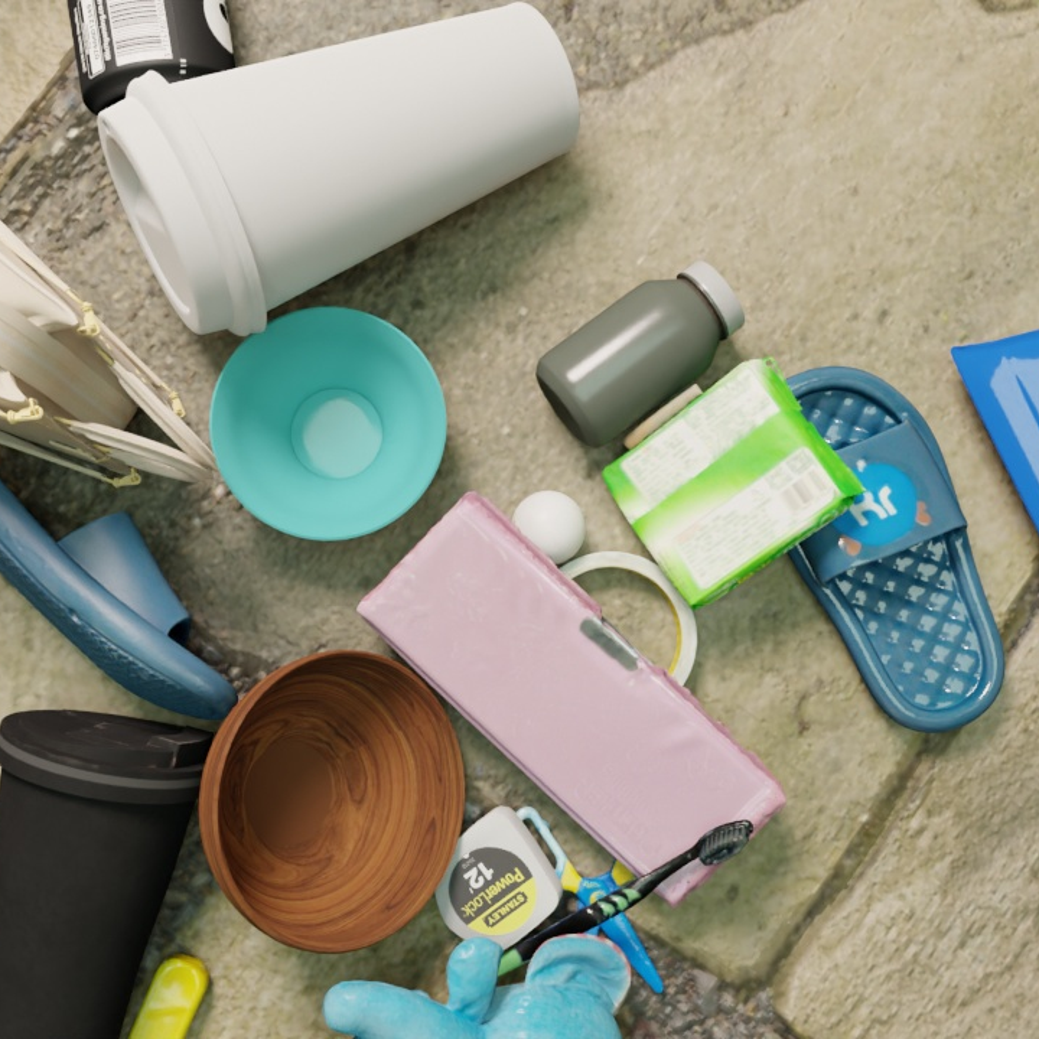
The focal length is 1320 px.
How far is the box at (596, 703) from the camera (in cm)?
69.4
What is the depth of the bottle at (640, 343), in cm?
71.4
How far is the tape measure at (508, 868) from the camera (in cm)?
70.7
